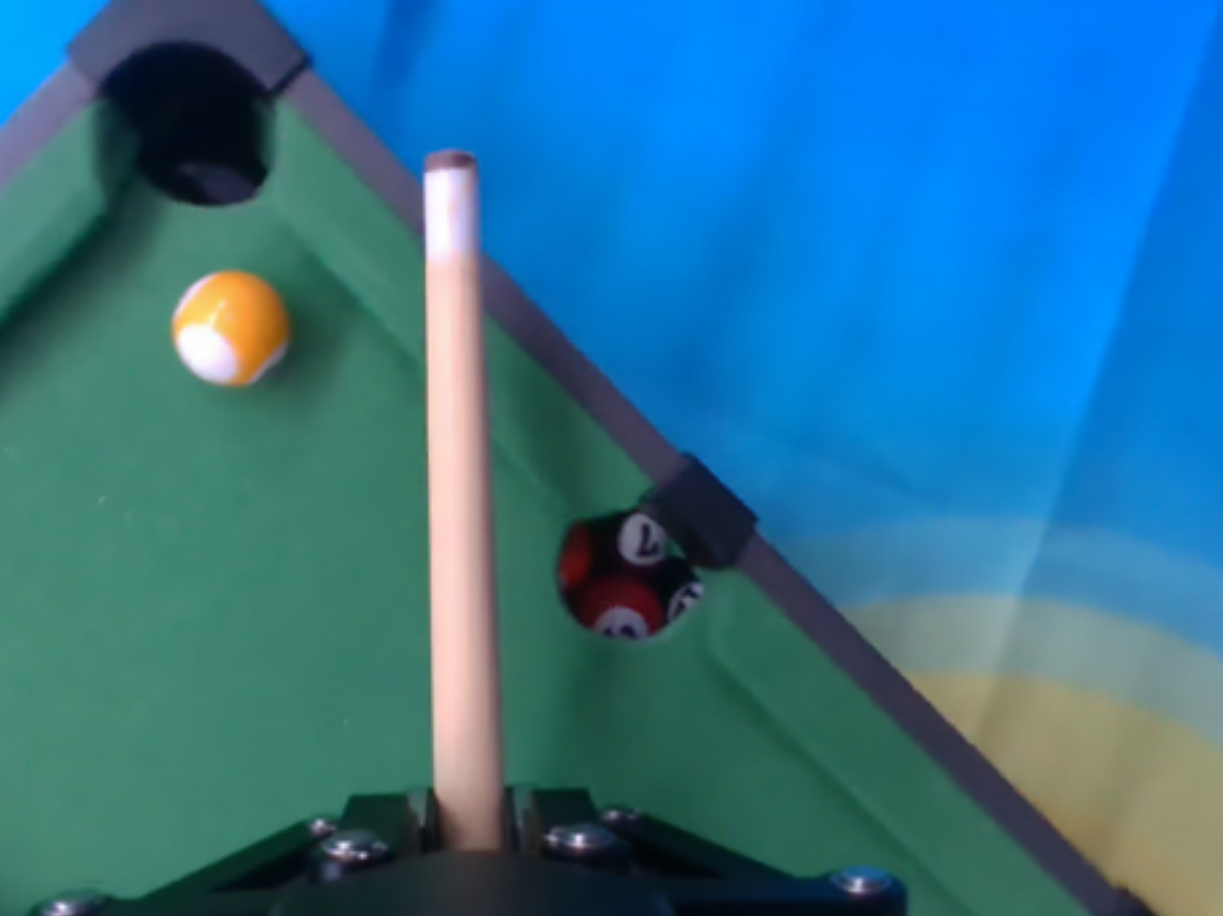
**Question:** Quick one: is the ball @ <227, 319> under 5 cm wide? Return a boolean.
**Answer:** True

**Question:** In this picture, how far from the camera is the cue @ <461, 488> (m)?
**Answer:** 0.176 m

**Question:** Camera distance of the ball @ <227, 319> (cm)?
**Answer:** 26.8 cm

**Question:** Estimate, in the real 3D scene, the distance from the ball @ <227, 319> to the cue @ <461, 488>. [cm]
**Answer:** 11.2 cm

